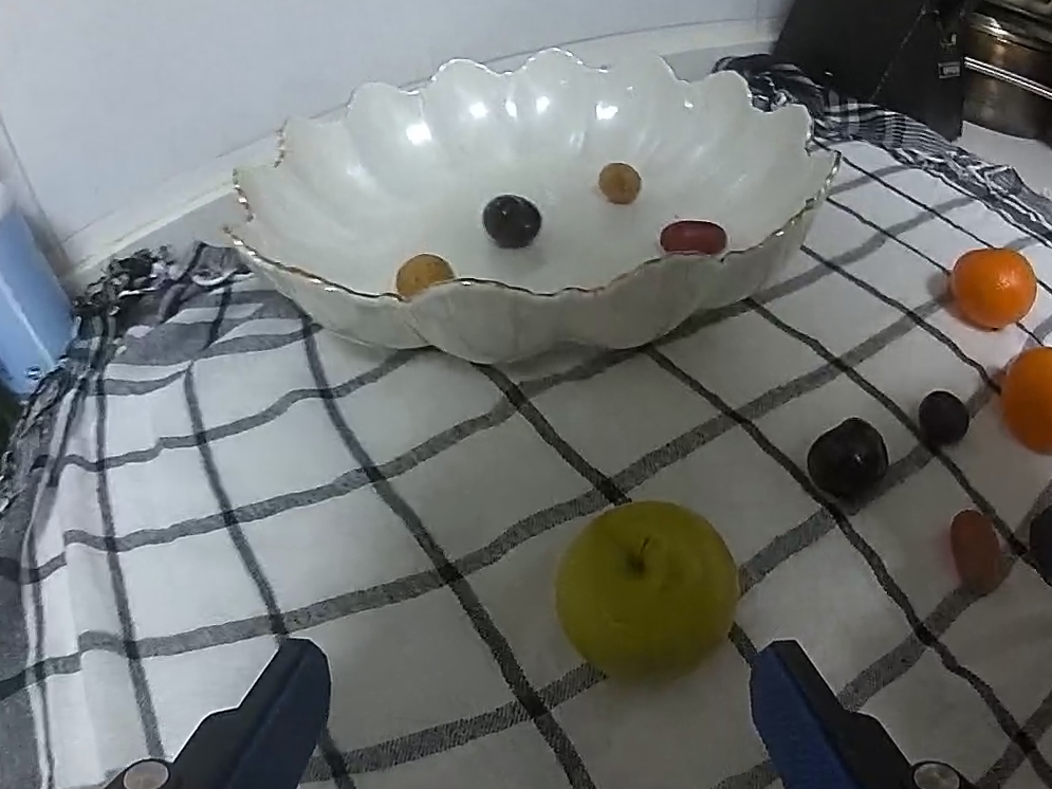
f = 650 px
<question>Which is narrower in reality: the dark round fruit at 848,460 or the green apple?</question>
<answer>the dark round fruit</answer>
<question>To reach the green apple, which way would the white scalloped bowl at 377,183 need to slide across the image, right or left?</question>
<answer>right</answer>
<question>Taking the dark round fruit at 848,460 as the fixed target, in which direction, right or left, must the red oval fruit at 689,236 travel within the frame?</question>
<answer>right</answer>
